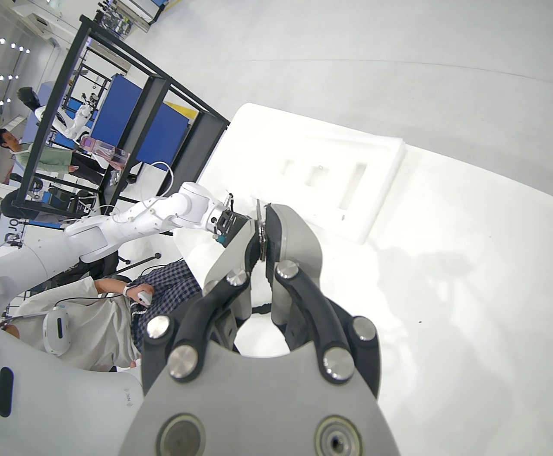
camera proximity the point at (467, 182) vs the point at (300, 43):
point at (467, 182)
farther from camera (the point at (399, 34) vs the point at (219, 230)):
point at (399, 34)
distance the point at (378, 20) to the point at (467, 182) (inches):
60.2
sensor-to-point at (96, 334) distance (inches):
31.6
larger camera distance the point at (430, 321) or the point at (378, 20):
point at (378, 20)
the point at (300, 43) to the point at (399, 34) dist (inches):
29.6
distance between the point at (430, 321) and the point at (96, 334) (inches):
44.2
